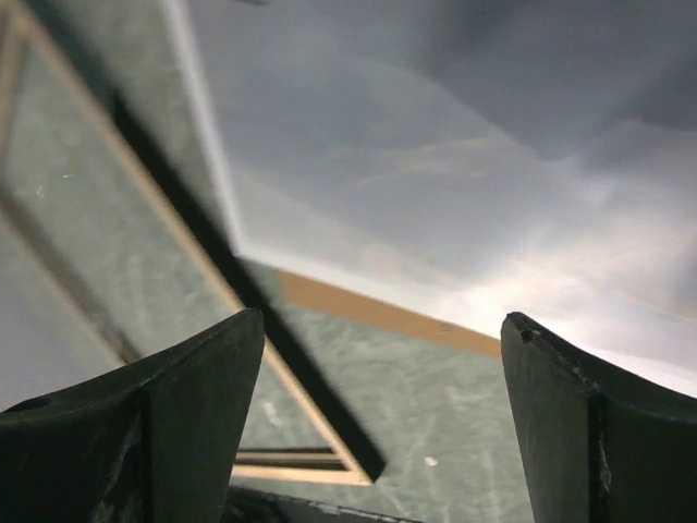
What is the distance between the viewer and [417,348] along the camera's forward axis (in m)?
0.283

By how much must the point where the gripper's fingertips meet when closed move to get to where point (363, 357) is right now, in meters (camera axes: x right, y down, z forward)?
(0.000, 0.047, 0.174)

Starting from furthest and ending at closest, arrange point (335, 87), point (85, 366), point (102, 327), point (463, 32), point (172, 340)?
point (85, 366) > point (102, 327) > point (172, 340) > point (335, 87) > point (463, 32)

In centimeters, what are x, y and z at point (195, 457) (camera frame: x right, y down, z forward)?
(-3.2, 4.1, 10.4)

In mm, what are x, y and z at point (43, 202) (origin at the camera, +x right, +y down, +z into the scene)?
(-313, -61, 520)

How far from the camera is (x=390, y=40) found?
0.626ft

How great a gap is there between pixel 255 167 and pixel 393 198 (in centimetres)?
9.5

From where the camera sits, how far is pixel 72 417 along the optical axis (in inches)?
2.74

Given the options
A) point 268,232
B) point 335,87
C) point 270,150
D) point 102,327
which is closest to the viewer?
point 335,87

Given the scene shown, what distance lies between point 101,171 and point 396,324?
0.937ft

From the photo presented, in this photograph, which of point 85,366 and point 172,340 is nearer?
point 172,340

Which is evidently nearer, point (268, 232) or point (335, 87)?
point (335, 87)

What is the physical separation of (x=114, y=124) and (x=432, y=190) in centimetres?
25.1

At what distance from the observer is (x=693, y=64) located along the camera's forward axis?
133mm

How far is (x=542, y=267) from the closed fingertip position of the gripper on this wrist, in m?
0.092

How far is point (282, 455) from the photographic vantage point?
486mm

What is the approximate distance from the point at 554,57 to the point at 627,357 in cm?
13.2

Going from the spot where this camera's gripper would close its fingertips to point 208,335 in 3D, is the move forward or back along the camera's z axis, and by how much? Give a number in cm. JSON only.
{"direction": "back", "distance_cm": 2.7}

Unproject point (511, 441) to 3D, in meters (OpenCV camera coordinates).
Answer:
(0.098, 0.109, 0.275)

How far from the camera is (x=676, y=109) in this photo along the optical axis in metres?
0.141

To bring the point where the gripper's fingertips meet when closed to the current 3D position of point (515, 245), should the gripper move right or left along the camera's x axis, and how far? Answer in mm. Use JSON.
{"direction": "right", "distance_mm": 63}

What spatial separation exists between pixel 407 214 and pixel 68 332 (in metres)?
0.675

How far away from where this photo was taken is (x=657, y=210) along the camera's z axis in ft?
0.525

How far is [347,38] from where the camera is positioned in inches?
7.96

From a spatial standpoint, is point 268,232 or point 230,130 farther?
point 268,232

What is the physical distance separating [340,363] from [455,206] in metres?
0.173

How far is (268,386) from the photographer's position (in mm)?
430
